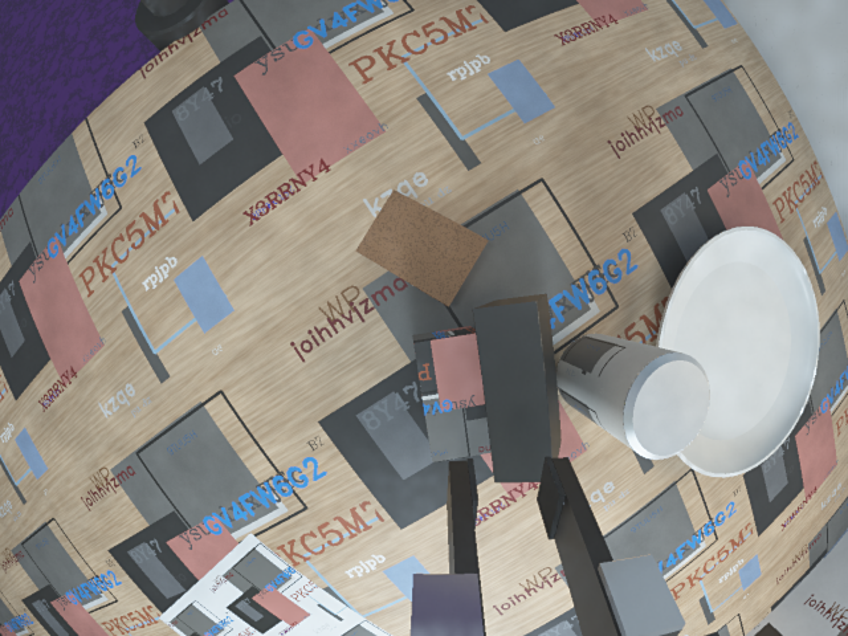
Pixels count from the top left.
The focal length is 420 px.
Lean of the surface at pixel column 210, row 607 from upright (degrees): 90°
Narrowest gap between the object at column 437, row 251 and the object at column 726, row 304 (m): 0.161 m
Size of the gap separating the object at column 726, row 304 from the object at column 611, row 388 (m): 0.019 m
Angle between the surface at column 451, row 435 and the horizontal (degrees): 0°
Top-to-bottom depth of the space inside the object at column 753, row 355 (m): 0.021 m
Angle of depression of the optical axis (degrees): 86°
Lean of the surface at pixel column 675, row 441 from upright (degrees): 89°
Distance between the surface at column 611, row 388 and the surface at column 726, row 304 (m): 0.211 m
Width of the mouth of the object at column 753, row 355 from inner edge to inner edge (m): 0.238 m
